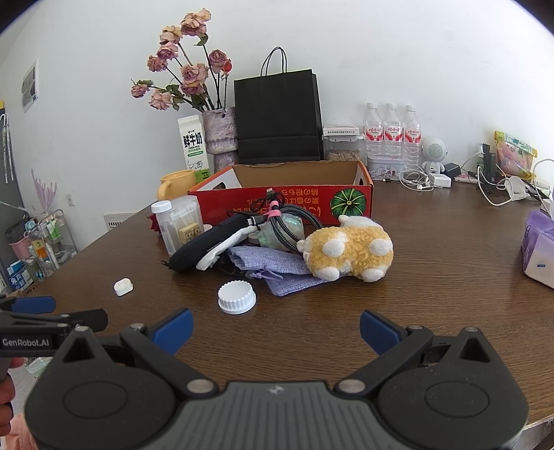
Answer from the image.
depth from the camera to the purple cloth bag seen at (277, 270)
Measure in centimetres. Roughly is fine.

It's 28 centimetres away.

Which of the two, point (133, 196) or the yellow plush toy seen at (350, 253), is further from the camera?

Point (133, 196) lies farther out.

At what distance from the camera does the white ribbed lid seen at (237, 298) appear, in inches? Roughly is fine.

About 10 inches from the camera.

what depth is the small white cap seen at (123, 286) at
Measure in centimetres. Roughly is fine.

It's 31 centimetres away.

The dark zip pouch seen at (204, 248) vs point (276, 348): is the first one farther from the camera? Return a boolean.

True

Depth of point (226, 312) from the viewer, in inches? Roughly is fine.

Estimated at 10 inches.

